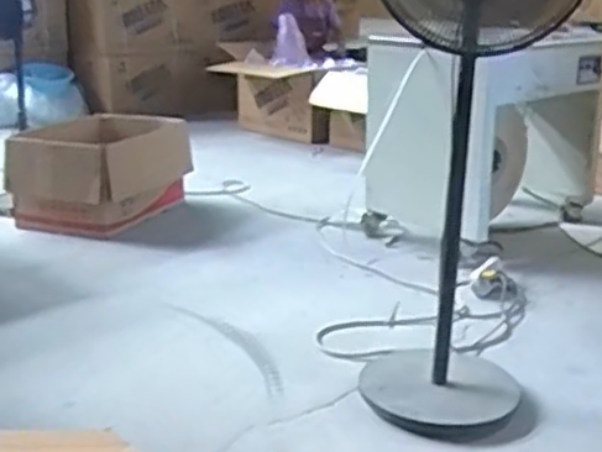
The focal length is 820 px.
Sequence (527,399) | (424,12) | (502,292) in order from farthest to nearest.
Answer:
(502,292) → (527,399) → (424,12)

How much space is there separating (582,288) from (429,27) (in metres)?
1.214

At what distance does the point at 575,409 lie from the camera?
5.966 ft

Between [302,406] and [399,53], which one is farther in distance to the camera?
[399,53]

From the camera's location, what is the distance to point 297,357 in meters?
1.966

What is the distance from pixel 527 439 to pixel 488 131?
1037 millimetres

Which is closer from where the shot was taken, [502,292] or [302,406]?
[302,406]

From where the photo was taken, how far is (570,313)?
232.9 centimetres

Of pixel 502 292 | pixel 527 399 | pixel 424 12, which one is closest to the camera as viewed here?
pixel 424 12

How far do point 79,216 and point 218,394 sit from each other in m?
1.045

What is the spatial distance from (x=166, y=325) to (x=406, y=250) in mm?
978

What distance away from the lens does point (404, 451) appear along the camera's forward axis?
1.636m

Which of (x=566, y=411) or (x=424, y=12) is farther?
(x=566, y=411)

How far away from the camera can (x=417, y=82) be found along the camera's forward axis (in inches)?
100.29

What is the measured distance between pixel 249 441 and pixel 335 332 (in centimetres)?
49.6

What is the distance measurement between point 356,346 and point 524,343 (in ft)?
1.482

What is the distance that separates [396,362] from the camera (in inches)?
75.53

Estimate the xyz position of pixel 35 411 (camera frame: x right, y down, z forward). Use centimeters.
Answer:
(-52.6, 36.7, 166.7)

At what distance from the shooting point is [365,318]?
216.2 centimetres

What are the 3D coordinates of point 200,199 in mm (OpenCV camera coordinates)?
(-356, -96, 2926)

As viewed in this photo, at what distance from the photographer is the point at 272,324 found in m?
2.137

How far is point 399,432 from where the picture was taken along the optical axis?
66.88 inches

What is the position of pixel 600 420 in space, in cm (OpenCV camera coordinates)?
(64.8, 42.0, 179.7)
